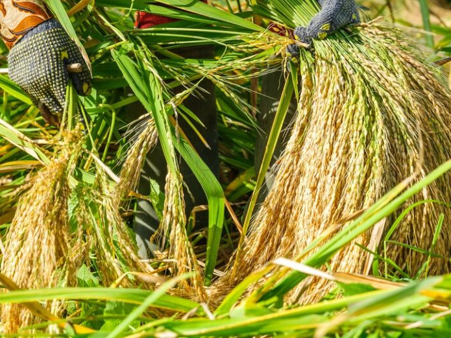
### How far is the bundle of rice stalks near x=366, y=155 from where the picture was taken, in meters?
1.105 m.

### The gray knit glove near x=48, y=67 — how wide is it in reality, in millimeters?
121 mm.

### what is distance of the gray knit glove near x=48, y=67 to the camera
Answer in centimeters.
117.1 cm.

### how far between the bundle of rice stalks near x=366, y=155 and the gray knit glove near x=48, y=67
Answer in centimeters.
40.1 cm.

